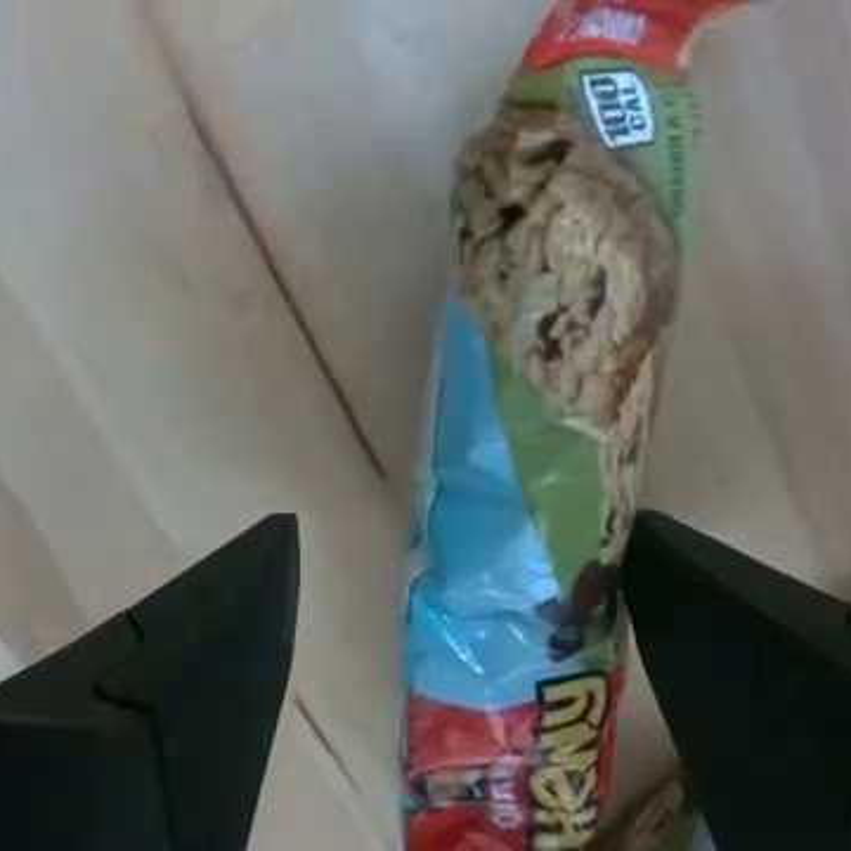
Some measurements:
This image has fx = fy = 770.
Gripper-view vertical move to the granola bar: up
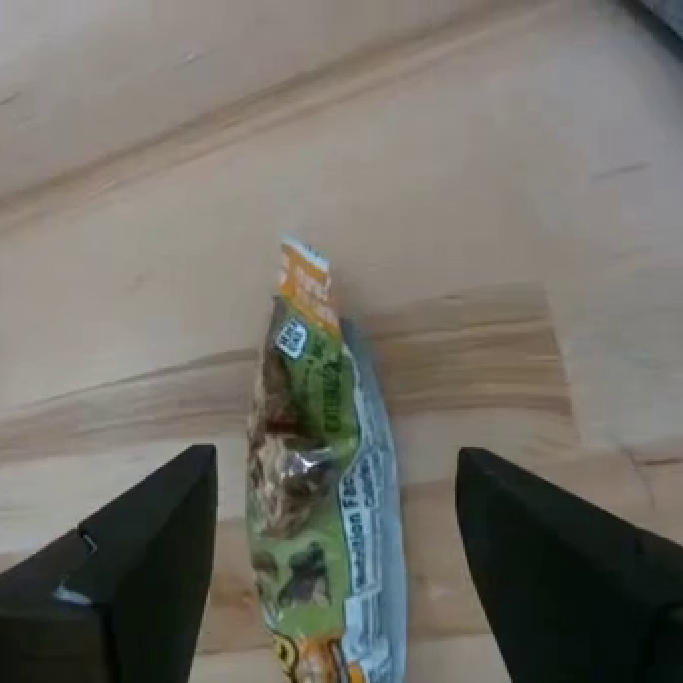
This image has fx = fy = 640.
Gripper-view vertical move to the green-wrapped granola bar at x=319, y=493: down
